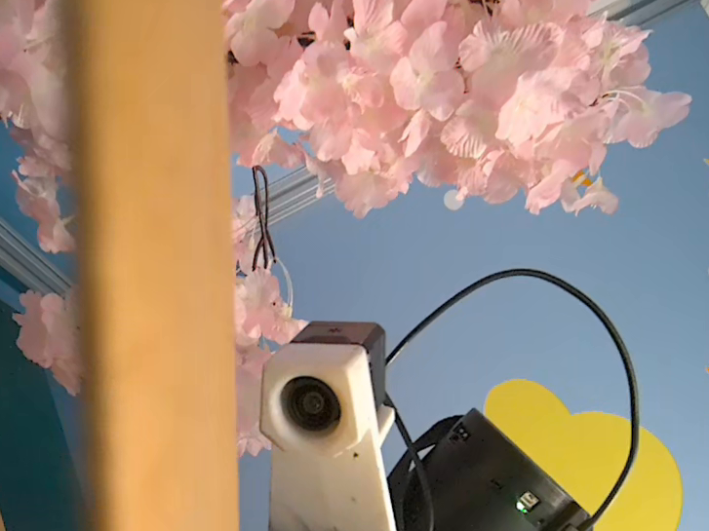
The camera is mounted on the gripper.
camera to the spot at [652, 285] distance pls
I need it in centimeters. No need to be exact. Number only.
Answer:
89
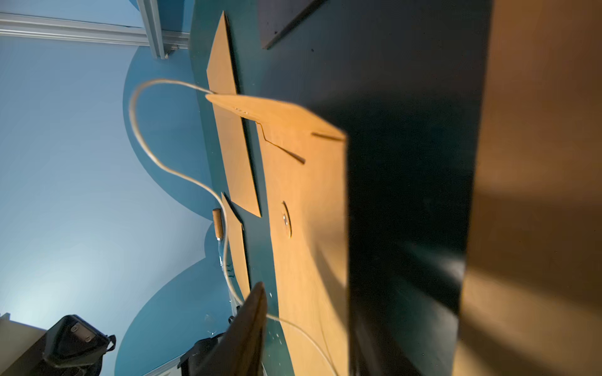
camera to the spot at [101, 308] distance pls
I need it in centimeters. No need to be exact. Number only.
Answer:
66
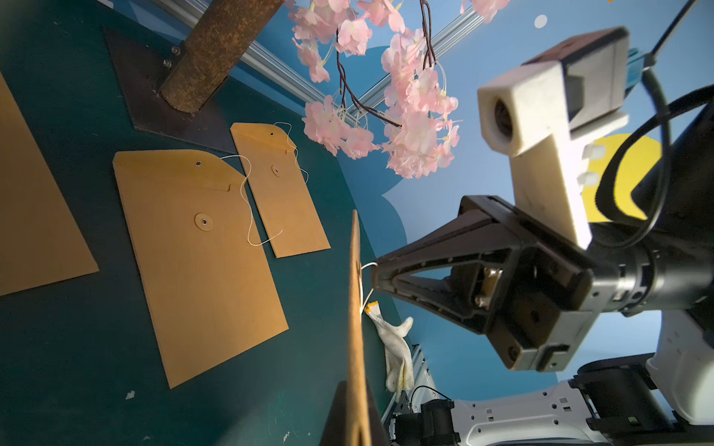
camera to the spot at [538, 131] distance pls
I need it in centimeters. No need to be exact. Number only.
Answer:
10
